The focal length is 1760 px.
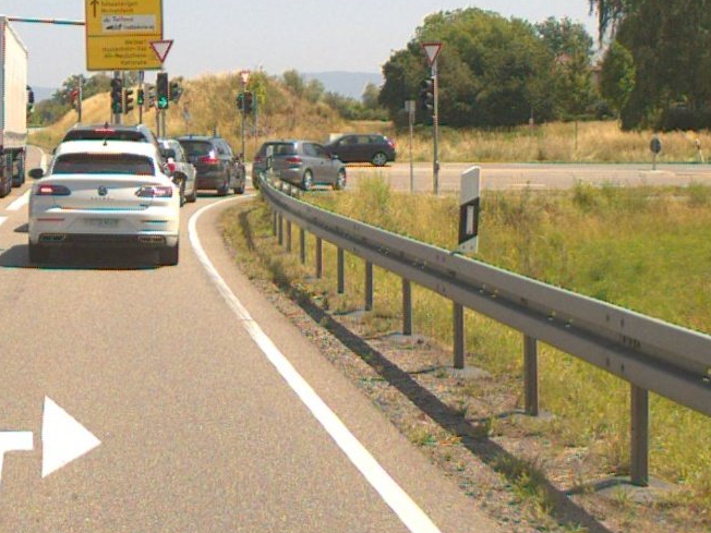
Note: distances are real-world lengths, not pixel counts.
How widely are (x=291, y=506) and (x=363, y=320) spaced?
797cm

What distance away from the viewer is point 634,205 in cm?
5604

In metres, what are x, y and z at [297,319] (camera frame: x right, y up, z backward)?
(-0.51, -0.44, -15.25)

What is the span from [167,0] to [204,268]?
4022 centimetres

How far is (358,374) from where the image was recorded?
11.9 meters

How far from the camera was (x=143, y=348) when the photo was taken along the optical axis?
12747mm

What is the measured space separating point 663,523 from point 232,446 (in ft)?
7.41

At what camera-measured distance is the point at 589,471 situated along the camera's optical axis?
860cm

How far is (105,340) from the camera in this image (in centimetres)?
1322

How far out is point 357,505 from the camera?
295 inches

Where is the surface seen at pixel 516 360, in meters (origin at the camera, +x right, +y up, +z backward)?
(1.10, -0.61, -12.59)

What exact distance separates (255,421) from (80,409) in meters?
1.01

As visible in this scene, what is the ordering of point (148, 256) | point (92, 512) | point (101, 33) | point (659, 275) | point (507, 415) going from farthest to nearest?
1. point (101, 33)
2. point (659, 275)
3. point (148, 256)
4. point (507, 415)
5. point (92, 512)

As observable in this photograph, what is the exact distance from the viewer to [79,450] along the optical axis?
8.58 metres

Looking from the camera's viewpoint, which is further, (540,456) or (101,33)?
(101,33)

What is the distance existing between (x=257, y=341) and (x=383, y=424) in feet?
12.2

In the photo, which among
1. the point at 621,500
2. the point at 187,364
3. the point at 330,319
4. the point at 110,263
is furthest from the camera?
the point at 110,263

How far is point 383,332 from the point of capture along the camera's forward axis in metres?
14.3

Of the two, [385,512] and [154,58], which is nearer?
[385,512]

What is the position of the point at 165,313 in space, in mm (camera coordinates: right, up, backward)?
(-1647, -397, -15259)

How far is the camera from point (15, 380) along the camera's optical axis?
11040 mm

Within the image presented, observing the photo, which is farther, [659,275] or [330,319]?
[659,275]

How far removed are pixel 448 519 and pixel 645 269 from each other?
35101 millimetres
